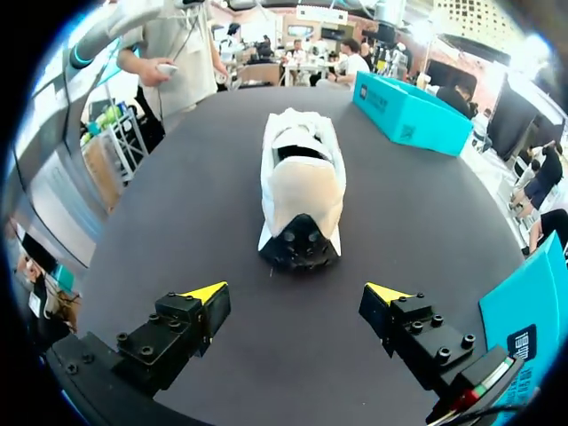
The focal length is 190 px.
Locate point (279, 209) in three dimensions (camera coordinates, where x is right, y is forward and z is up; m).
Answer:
(-0.014, 0.148, 0.007)

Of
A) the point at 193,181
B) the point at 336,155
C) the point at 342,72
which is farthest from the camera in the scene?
the point at 342,72

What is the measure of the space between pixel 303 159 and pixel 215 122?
479 mm

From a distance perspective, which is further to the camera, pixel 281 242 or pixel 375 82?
pixel 375 82

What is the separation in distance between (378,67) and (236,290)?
5.113 m

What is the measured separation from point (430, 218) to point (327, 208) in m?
0.230

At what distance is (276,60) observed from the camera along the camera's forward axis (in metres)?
2.051

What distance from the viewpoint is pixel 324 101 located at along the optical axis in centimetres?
59.5

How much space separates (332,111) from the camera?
0.522m

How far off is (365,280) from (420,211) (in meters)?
0.168

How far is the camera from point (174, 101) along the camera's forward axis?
65.8cm

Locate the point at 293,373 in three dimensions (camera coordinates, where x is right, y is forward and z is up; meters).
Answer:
(-0.003, 0.130, -0.145)

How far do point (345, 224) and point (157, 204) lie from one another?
30.6 cm

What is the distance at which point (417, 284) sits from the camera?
0.614 ft

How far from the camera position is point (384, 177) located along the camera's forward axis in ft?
1.028

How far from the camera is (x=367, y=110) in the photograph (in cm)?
51.3

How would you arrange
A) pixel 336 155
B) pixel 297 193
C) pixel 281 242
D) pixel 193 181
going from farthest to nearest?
pixel 193 181, pixel 336 155, pixel 281 242, pixel 297 193

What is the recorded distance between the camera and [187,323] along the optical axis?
6.2 centimetres

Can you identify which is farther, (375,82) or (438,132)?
(375,82)

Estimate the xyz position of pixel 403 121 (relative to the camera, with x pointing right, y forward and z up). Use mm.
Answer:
(261, 358, 238)

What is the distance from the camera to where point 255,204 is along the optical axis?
10.24 inches

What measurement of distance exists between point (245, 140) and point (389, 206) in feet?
1.055

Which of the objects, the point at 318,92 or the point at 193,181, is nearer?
the point at 193,181
